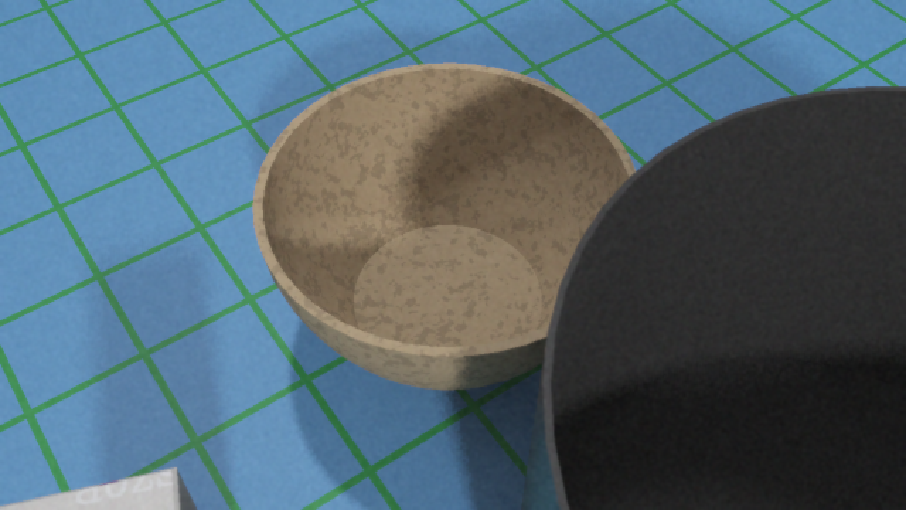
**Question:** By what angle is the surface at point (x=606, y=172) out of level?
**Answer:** 79 degrees

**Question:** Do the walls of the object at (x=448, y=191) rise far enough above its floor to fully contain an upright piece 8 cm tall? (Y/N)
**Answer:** N

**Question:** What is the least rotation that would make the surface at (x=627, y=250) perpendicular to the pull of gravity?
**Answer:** 90 degrees

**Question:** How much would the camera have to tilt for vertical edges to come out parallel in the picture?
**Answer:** 52 degrees

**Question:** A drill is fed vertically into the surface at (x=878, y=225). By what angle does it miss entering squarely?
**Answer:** 90 degrees

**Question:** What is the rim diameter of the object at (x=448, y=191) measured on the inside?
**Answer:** 10 cm

